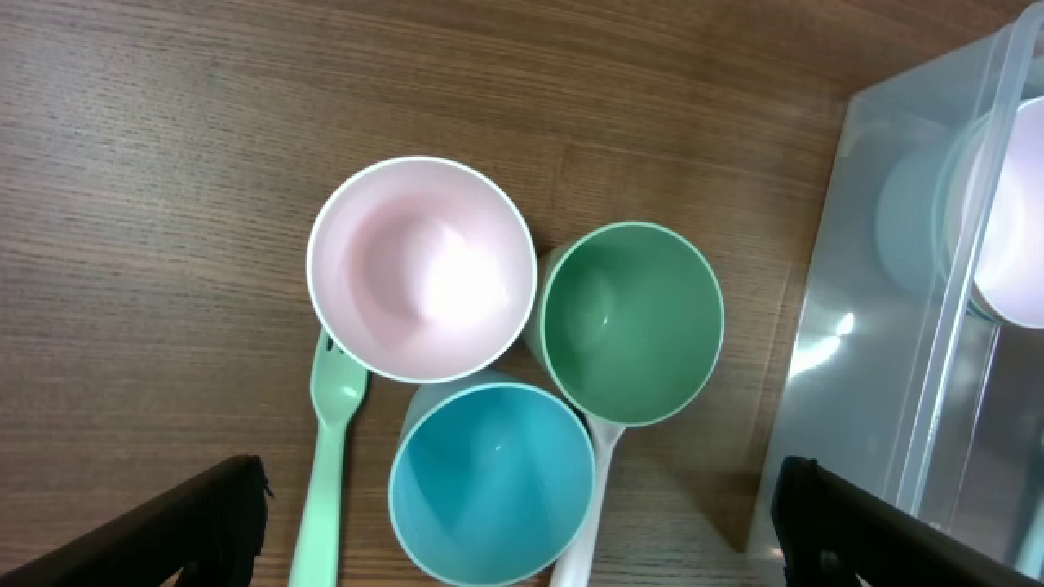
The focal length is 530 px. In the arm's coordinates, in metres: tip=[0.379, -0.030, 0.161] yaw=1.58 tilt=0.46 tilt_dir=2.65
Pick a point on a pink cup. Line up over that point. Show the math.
Pink cup: pixel (421, 258)
Spot straight below the gripper: (459, 377)
Error right in the picture ~ -0.009 m
Error up in the picture ~ 0.042 m
Picture right, in the arm's axes = (cos(yaw), sin(yaw)) = (cos(1.58), sin(1.58)) = (-0.009, 1.000)
Picture up, in the arm's axes = (-sin(yaw), cos(yaw)) = (-1.000, -0.009)
Move = error right * picture right + error up * picture up = -0.009 * (-0.009, 1.000) + 0.042 * (-1.000, -0.009) = (-0.042, -0.009) m
Target = tip + move = (0.379, -0.030) + (-0.042, -0.009) = (0.337, -0.039) m
Length of the move = sqrt((-0.042)**2 + (-0.009)**2) = 0.043 m
Lined up already (within 0.02 m)? 0.043 >= 0.02, so no
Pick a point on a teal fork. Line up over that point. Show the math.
Teal fork: pixel (338, 374)
Spot straight below the gripper: (459, 377)
Error right in the picture ~ -0.047 m
Error up in the picture ~ -0.013 m
Picture right, in the arm's axes = (cos(yaw), sin(yaw)) = (cos(1.58), sin(1.58)) = (-0.009, 1.000)
Picture up, in the arm's axes = (-sin(yaw), cos(yaw)) = (-1.000, -0.009)
Move = error right * picture right + error up * picture up = -0.047 * (-0.009, 1.000) + (-0.013) * (-1.000, -0.009) = (0.013, -0.047) m
Target = tip + move = (0.379, -0.030) + (0.013, -0.047) = (0.392, -0.077) m
Length of the move = sqrt(0.013**2 + (-0.047)**2) = 0.049 m
Lined up already (within 0.02 m)? 0.049 >= 0.02, so no
